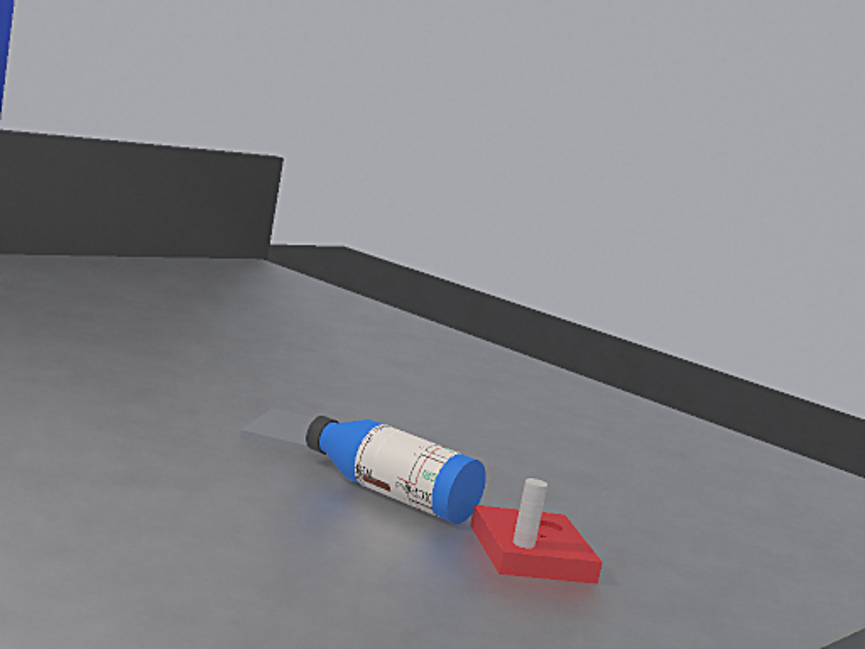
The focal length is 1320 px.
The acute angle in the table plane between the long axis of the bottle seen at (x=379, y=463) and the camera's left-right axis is 35°.
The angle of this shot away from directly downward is 79°.
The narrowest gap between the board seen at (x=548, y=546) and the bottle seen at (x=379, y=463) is 0.7 cm.
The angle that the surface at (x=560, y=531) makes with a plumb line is 84°.
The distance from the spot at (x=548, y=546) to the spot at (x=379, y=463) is 15.7 cm.
